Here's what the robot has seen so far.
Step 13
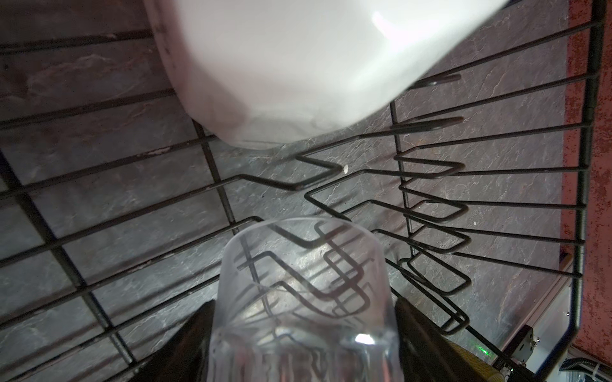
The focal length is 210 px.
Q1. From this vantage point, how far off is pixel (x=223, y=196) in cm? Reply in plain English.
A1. The estimated depth of pixel (x=223, y=196) from the camera is 15.1 cm.

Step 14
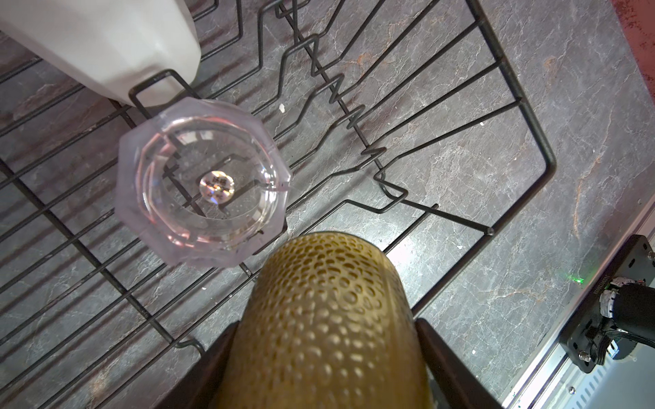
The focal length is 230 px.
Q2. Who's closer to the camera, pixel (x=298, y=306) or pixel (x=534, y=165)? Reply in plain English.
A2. When pixel (x=298, y=306) and pixel (x=534, y=165) are compared by distance to the camera, the closer is pixel (x=298, y=306).

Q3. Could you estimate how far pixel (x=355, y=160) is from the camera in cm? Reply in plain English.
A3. In camera coordinates, pixel (x=355, y=160) has a depth of 23.7 cm.

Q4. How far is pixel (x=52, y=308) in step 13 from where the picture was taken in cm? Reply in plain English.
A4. The camera sees pixel (x=52, y=308) in step 13 at a depth of 12.1 cm.

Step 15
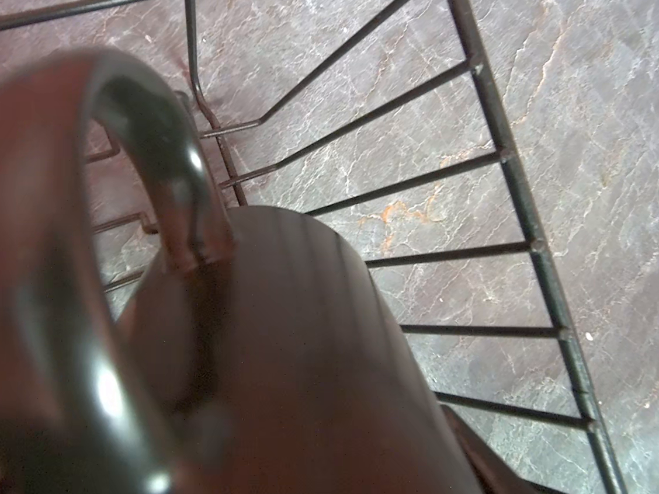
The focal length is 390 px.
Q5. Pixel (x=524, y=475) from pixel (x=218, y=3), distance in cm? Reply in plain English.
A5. The vector from pixel (x=524, y=475) to pixel (x=218, y=3) has a length of 31.4 cm.

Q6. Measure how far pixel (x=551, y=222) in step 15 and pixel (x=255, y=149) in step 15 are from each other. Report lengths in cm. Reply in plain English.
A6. The straight-line distance between pixel (x=551, y=222) in step 15 and pixel (x=255, y=149) in step 15 is 20.0 cm.

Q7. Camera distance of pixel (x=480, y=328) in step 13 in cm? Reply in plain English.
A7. The camera depth at pixel (x=480, y=328) in step 13 is 35.2 cm.

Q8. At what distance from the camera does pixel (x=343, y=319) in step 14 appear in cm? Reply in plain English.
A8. Pixel (x=343, y=319) in step 14 has a depth from the camera of 6.7 cm.

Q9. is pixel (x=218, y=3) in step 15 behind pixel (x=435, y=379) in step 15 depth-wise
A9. no

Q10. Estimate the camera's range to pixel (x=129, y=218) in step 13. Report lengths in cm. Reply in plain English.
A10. The estimated depth of pixel (x=129, y=218) in step 13 from the camera is 13.0 cm.

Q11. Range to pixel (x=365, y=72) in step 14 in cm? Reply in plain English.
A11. The z-distance from the camera to pixel (x=365, y=72) in step 14 is 23.5 cm.

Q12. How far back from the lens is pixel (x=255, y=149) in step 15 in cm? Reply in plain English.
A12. The depth of pixel (x=255, y=149) in step 15 is 20.3 cm.

